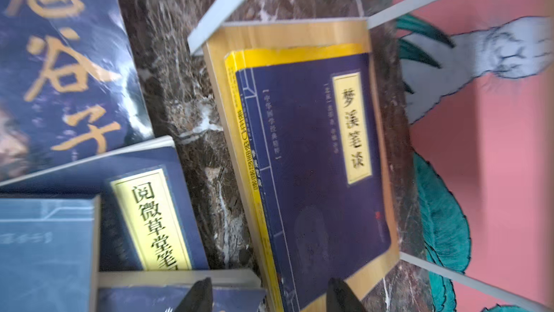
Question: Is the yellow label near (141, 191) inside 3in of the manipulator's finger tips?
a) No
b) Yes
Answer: a)

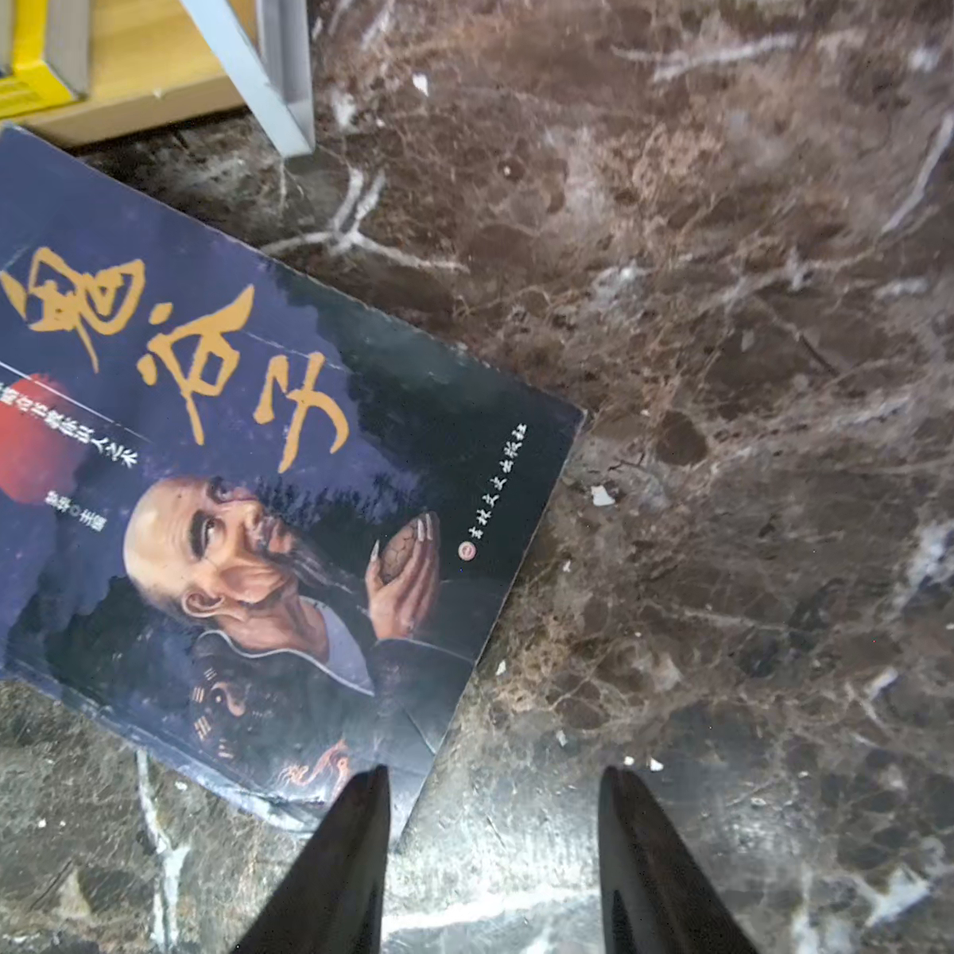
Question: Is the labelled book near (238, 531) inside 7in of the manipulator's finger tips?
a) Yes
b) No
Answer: a)

